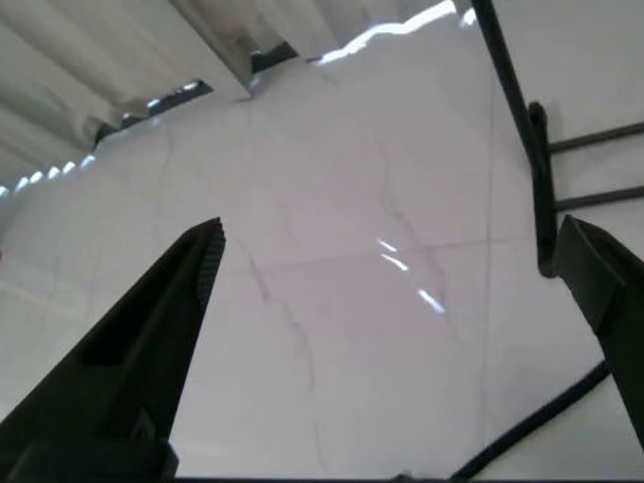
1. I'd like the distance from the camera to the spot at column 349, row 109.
1.28 m
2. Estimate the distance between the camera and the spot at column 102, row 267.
1.62 m
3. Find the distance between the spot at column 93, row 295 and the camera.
1.56 m
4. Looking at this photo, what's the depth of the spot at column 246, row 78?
1.64 m
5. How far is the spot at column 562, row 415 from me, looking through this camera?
0.62 m
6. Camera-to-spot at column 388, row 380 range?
0.80 m
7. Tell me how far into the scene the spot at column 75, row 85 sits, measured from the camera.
1.90 m
